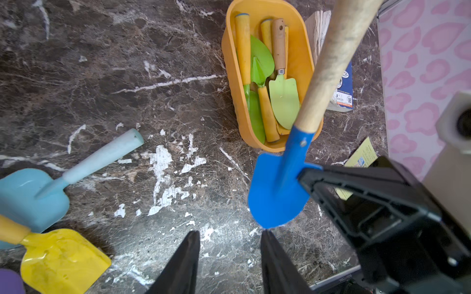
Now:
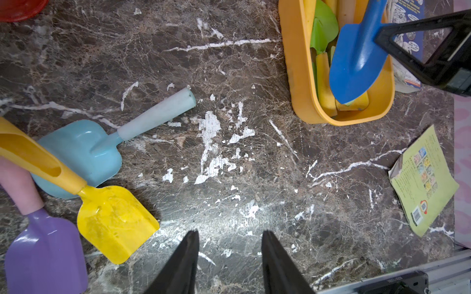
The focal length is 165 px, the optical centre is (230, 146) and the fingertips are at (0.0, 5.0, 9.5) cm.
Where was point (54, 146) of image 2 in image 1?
out of view
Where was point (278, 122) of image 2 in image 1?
[228, 148]
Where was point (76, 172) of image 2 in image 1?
[17, 220]
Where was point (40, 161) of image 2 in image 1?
out of view
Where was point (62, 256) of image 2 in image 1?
out of view
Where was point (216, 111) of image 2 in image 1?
[167, 144]
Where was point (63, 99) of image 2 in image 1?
[4, 149]
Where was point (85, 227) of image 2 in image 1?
[30, 274]
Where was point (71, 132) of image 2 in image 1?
[13, 182]
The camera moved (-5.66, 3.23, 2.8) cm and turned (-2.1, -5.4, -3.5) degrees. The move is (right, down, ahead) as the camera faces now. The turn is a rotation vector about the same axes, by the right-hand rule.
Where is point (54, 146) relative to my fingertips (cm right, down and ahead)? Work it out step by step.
Match in image 1: out of view, so can't triangulate
Estimated depth ≈ 18.8 cm
Right of the camera = (x - centre x) * depth / focal length = (54 - 230) * 18.8 / 165 = -20.1 cm
Down from the camera = (y - centre y) * depth / focal length = (146 - 146) * 18.8 / 165 = 0.0 cm
Offset = (right, down, depth) - fingertips = (-20.1, 0.0, 18.8) - (0.0, 5.0, 9.5) = (-20.1, -5.0, 9.3) cm
Would the fingertips close on that exact spot? no
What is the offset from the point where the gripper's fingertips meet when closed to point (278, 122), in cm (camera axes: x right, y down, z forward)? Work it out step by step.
Match in image 1: (228, 148)
Lens distortion: small
Corrected for the turn = (228, 148) rotated by (2.1, 5.4, 3.5) degrees = (244, 142)
Parallax in x = 244 - 278 = -34 px
Pixels from centre = 244 - 230 = 14 px
Depth = (focal length * move right - pixels from centre * move ahead) / parallax = (165 * (-5.66) - 14 * 2.8) / (-34) = (-933.9 - 39.2) / (-34) = -973.1 / (-34) = 28.6 cm
Right of the camera ≈ 8.4 cm
Down from the camera ≈ -3.9 cm
Offset = (right, down, depth) - fingertips = (8.4, -3.9, 28.6) - (0.0, 5.0, 9.5) = (8.4, -8.9, 19.1) cm
Would the fingertips close on that exact spot? no
